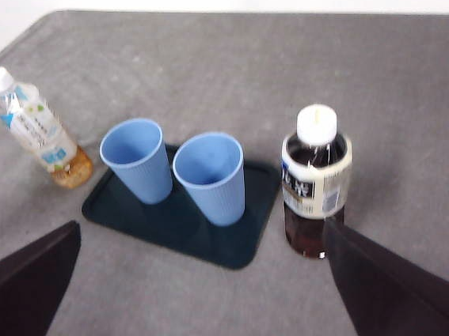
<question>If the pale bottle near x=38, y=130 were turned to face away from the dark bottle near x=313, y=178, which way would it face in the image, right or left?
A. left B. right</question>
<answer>A.</answer>
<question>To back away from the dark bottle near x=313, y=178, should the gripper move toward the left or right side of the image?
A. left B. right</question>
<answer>A.</answer>
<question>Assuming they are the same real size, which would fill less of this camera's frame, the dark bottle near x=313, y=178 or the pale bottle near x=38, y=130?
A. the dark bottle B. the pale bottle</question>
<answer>B.</answer>
